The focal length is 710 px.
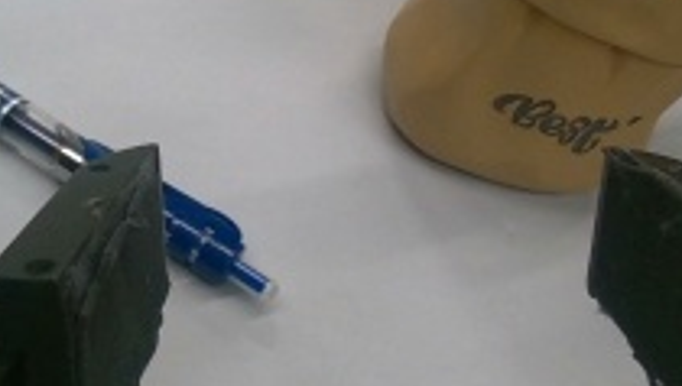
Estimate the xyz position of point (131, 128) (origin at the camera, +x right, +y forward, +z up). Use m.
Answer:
(-0.056, 0.187, 0.018)

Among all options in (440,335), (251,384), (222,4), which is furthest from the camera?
(222,4)

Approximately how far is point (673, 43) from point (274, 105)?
0.11m

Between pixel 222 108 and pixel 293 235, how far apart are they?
0.05m

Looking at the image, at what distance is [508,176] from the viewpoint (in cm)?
21.0

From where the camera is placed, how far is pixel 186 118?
0.643ft

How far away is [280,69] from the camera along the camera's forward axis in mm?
221

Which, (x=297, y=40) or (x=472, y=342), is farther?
(x=297, y=40)

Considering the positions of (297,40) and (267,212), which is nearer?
(267,212)

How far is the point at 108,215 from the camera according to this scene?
8.2cm

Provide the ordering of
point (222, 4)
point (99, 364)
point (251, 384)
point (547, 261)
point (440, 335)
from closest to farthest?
point (99, 364), point (251, 384), point (440, 335), point (547, 261), point (222, 4)

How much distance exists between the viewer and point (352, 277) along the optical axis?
0.18 meters

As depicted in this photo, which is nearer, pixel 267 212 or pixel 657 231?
pixel 657 231

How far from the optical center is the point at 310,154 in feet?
0.67

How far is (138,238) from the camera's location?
90 mm

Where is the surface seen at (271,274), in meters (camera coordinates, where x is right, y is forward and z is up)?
(-0.017, 0.174, -0.020)

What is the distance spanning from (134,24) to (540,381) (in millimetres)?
154

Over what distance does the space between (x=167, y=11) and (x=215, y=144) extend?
0.183ft

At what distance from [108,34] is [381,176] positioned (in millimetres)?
91

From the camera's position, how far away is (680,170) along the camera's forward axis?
95mm

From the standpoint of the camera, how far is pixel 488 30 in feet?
0.60

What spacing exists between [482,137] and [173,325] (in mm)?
99

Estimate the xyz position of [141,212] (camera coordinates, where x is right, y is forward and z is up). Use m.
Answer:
(-0.026, 0.092, -0.003)
